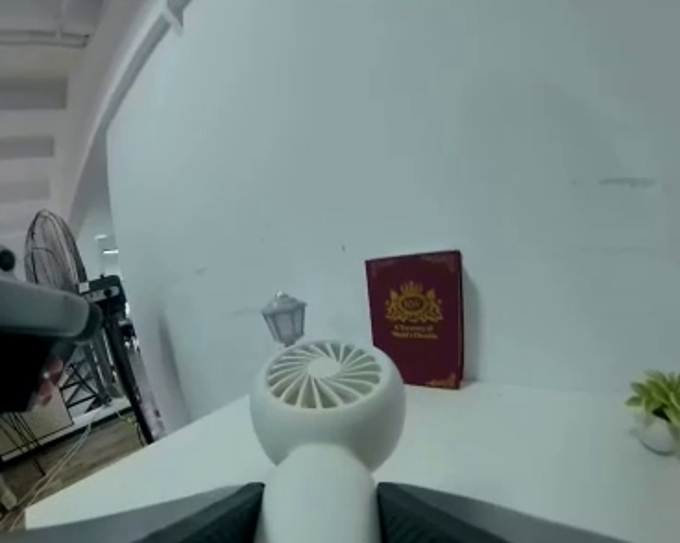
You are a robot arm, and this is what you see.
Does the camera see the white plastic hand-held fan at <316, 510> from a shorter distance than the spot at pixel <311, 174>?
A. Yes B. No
A

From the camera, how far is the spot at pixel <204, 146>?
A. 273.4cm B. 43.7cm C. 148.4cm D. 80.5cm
D

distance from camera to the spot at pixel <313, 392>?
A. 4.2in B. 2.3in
A

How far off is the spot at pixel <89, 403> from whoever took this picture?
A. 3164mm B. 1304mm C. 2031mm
C

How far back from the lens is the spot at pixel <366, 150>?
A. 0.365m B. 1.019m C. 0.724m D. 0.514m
D

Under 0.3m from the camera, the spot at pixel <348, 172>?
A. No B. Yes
A

